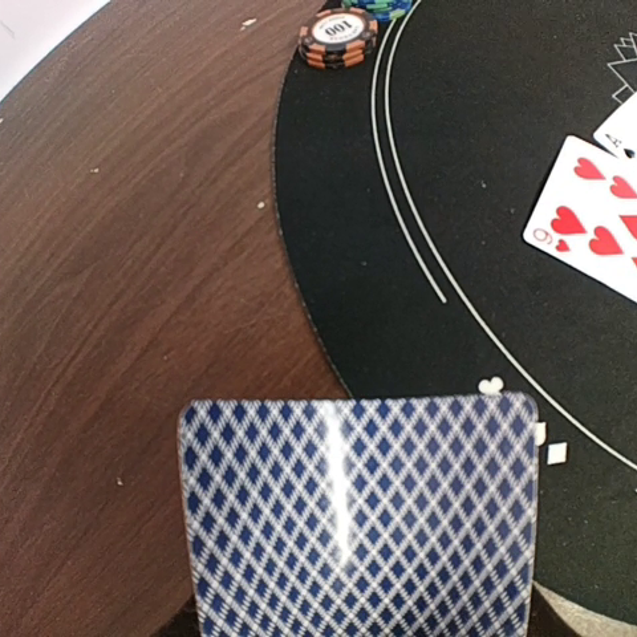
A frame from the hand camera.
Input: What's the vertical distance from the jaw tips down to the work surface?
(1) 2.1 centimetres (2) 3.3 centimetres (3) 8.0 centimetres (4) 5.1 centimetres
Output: 4
